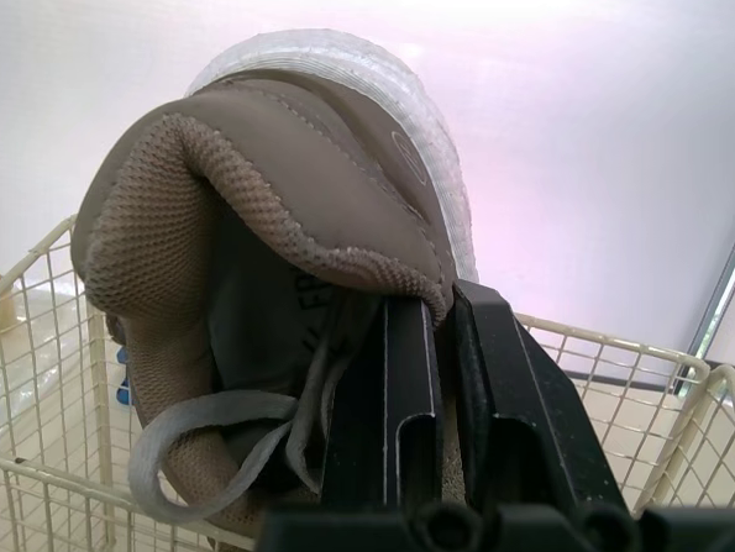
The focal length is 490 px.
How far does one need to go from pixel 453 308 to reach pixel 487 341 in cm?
1.5

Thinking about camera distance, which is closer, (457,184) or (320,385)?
(320,385)

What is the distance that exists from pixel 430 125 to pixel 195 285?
71 millimetres

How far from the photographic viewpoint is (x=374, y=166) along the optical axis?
0.09m

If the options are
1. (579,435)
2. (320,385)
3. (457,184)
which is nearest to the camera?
(579,435)

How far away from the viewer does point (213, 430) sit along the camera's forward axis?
0.10 meters

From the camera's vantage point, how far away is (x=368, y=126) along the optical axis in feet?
0.33

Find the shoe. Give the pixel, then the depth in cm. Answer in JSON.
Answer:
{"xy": [267, 231], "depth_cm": 6.5}

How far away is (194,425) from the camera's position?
0.09 meters

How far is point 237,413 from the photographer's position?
9.7 centimetres

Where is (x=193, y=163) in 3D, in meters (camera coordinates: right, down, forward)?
(-0.025, -0.016, 0.068)

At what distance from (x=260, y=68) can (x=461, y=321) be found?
76mm

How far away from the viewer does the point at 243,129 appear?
0.221 ft

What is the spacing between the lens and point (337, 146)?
84mm

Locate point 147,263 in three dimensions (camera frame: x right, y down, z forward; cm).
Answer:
(-3.4, -0.2, 7.3)

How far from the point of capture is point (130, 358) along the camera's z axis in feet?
0.31

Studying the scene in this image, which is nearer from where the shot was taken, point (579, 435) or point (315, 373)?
point (579, 435)
